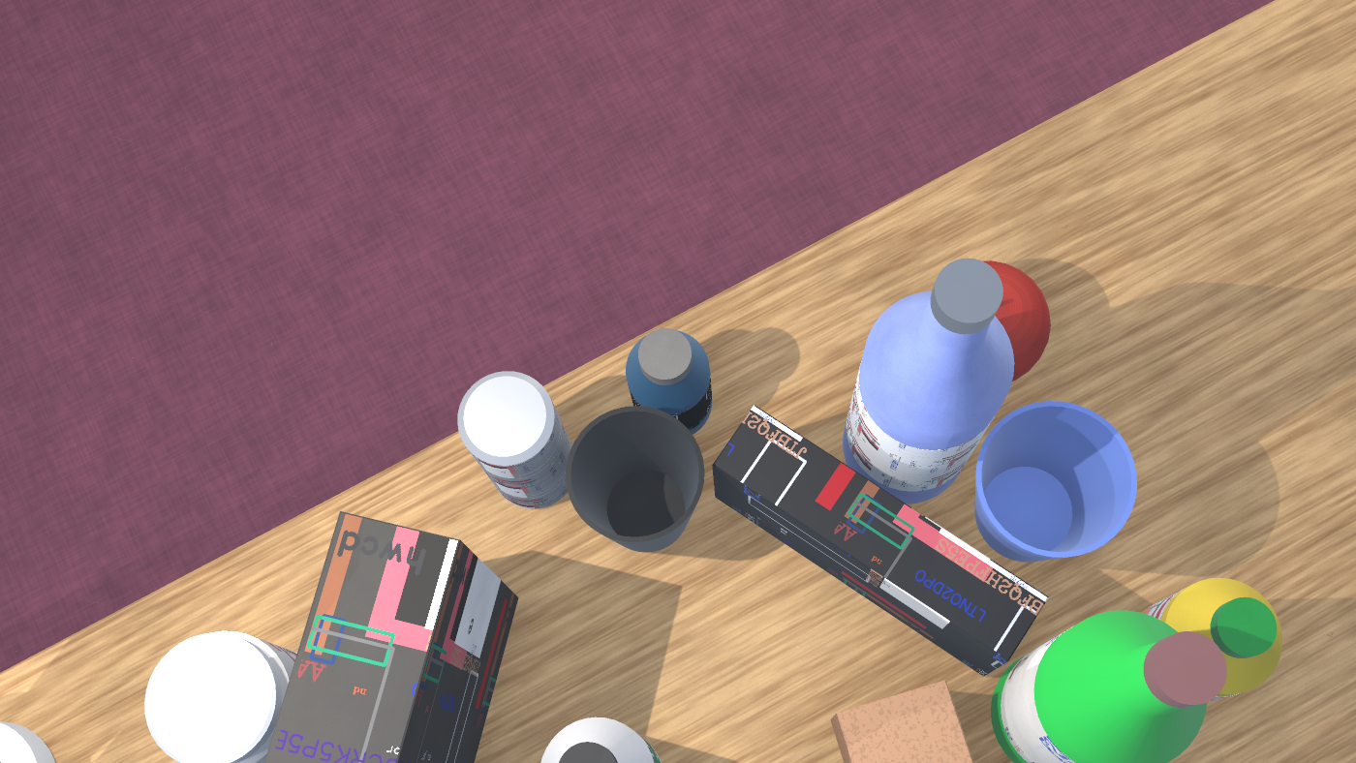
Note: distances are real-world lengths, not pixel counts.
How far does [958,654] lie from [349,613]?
1.206 feet

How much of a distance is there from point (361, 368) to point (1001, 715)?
1004 millimetres

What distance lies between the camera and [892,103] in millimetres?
1813

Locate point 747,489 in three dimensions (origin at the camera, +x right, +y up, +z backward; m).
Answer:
(0.039, -0.060, -0.910)

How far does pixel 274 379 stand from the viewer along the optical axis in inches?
69.23

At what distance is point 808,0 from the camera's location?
185.0cm

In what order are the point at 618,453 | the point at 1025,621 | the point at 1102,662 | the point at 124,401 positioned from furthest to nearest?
the point at 124,401
the point at 618,453
the point at 1025,621
the point at 1102,662

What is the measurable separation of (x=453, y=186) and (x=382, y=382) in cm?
23.5

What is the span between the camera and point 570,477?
0.90 m

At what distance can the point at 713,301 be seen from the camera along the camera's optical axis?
40.78 inches

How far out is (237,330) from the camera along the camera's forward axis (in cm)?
177.5

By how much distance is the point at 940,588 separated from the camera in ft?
2.91

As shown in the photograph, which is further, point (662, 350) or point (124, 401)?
point (124, 401)

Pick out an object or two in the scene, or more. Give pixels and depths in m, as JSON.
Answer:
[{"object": "bottle", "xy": [930, 383], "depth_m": 0.789}, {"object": "cup", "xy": [635, 476], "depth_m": 1.004}]

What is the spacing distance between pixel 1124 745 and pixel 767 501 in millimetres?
240

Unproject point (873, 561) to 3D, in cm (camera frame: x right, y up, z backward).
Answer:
(10.7, -9.8, -89.3)

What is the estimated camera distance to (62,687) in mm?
988

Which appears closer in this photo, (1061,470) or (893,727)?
(893,727)
